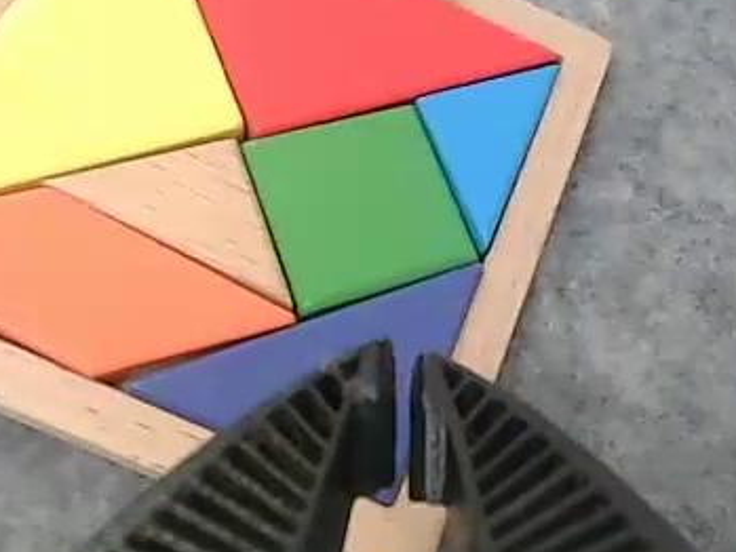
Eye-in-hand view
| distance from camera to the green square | 185 millimetres |
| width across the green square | 35 millimetres |
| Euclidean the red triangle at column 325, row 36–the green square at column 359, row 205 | 38 millimetres |
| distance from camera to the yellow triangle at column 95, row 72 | 184 millimetres |
